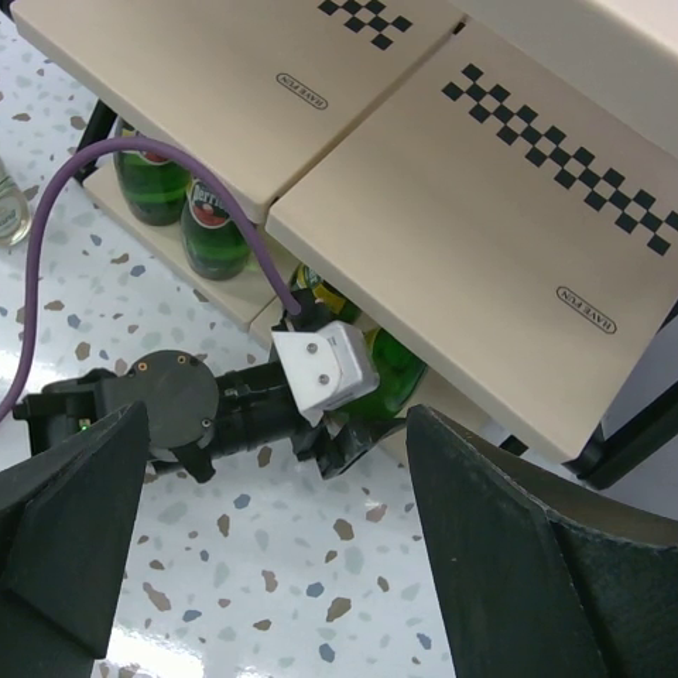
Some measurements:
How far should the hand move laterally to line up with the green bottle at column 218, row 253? left 5.4 centimeters
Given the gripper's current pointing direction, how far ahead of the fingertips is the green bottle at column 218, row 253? about 29.6 centimeters
